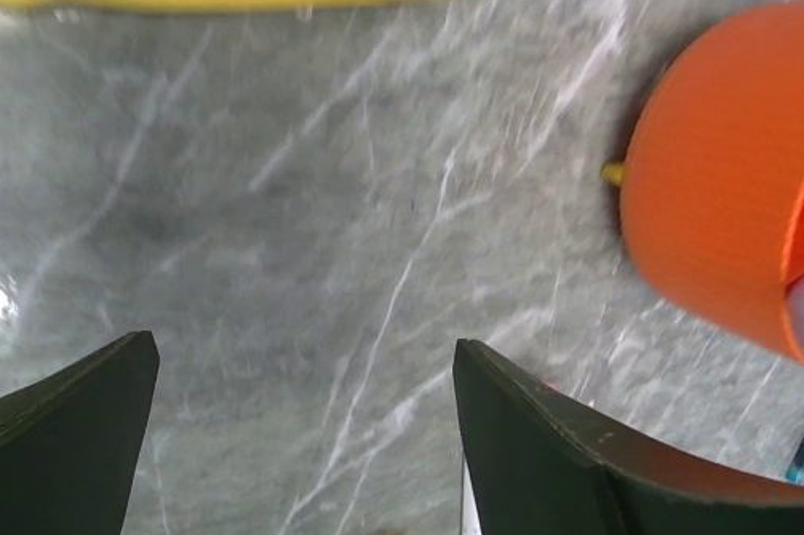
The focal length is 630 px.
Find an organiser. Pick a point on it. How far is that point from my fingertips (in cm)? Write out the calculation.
Where the fingertips would meet: pixel (303, 350), depth ≈ 14.9 cm
Organiser: pixel (739, 176), depth ≈ 22.8 cm
Ahead = object depth - fingertip depth = 22.8 - 14.9 = 7.9 cm
Right of the fingertips ≈ 15.7 cm
Down from the fingertips ≈ -5.4 cm
Distance = √(ahead² + right² + down²) = √(7.9² + 15.7² + (-5.4)²) = 18.4 cm
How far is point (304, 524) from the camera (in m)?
0.291
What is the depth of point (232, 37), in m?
0.214
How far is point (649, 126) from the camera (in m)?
0.266
